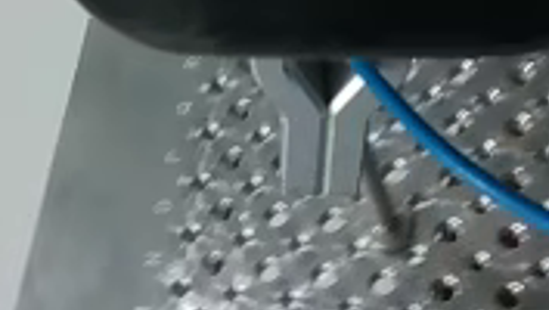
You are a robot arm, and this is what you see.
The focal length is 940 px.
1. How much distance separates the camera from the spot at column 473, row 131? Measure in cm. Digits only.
33.4
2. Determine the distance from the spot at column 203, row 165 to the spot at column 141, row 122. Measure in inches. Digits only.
1.3
